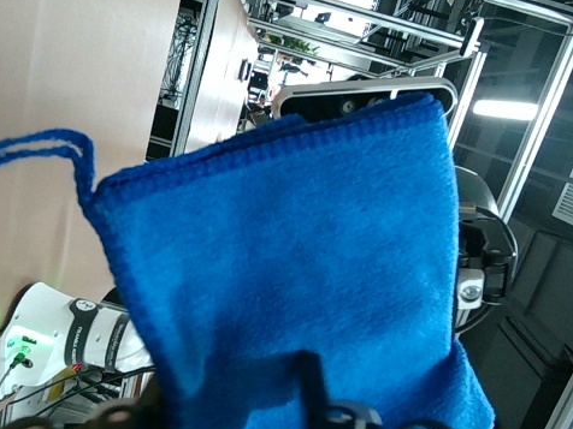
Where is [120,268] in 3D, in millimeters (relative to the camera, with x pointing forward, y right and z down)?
(118, -43, 14)

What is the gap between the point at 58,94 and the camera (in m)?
0.809

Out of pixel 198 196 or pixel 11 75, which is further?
pixel 11 75

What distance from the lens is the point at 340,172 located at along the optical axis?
0.139 meters

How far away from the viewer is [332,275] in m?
0.142

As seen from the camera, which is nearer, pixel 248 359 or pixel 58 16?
pixel 248 359

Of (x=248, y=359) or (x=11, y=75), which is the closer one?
(x=248, y=359)

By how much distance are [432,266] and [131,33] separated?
1.107 metres

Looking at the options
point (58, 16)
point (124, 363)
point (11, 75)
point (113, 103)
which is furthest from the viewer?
point (113, 103)

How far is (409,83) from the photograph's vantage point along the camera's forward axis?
0.294 meters

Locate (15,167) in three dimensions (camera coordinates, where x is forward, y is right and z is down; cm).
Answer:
(72.5, -43.3, -7.5)

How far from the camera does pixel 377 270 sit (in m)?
0.147

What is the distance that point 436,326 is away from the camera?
15.7 cm

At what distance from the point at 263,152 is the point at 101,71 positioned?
3.165ft

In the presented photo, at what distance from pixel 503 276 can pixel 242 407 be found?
165mm

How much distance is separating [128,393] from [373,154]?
3.793 ft

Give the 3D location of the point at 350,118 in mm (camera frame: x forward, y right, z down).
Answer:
(143, 19, -29)

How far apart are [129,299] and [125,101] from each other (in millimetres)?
1149

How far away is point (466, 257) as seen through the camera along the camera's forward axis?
0.807ft

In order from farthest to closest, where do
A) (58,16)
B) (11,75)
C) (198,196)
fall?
(58,16) > (11,75) > (198,196)

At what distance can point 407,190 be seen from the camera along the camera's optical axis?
0.147 metres

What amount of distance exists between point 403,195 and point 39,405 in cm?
122.3

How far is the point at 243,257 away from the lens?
133 mm
